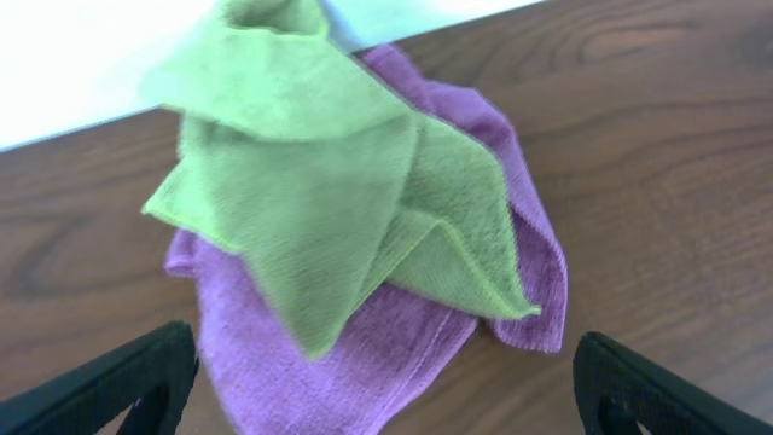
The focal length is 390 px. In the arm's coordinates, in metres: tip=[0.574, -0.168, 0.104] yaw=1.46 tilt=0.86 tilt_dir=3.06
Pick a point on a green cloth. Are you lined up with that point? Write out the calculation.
Green cloth: at (326, 181)
Where the gripper would land, going straight down: (388, 374)
Offset right in the image ~ -0.026 m
Offset up in the image ~ 0.073 m
Image right, in the arm's axes = (cos(yaw), sin(yaw)) = (cos(1.46), sin(1.46)) = (0.111, 0.994)
Image up, in the arm's axes = (-sin(yaw), cos(yaw)) = (-0.994, 0.111)
Move = offset right * image right + offset up * image up = -0.026 * (0.111, 0.994) + 0.073 * (-0.994, 0.111) = (-0.075, -0.018) m
Goal = tip + move = (0.574, -0.168) + (-0.075, -0.018) = (0.499, -0.186) m
Length of the move = sqrt((-0.075)**2 + (-0.018)**2) = 0.077 m
Lined up (within 0.02 m)? 0.077 >= 0.02, so no
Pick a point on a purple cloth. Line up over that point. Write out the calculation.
Purple cloth: at (285, 394)
Where the gripper would land, going straight down: (388, 374)
Offset right in the image ~ -0.043 m
Offset up in the image ~ -0.008 m
Image right, in the arm's axes = (cos(yaw), sin(yaw)) = (cos(1.46), sin(1.46)) = (0.111, 0.994)
Image up, in the arm's axes = (-sin(yaw), cos(yaw)) = (-0.994, 0.111)
Move = offset right * image right + offset up * image up = -0.043 * (0.111, 0.994) + (-0.008) * (-0.994, 0.111) = (0.003, -0.044) m
Goal = tip + move = (0.574, -0.168) + (0.003, -0.044) = (0.577, -0.212) m
Length of the move = sqrt(0.003**2 + (-0.044)**2) = 0.044 m
Already lined up (within 0.02 m)? 0.044 >= 0.02, so no
